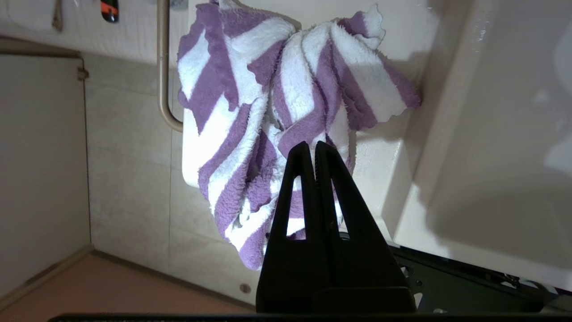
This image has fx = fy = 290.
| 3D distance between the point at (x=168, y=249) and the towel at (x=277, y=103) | 5.0 feet |
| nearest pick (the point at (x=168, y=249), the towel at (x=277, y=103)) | The towel at (x=277, y=103) |
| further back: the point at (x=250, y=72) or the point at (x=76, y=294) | The point at (x=76, y=294) |
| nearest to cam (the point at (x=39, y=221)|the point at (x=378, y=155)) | The point at (x=378, y=155) |
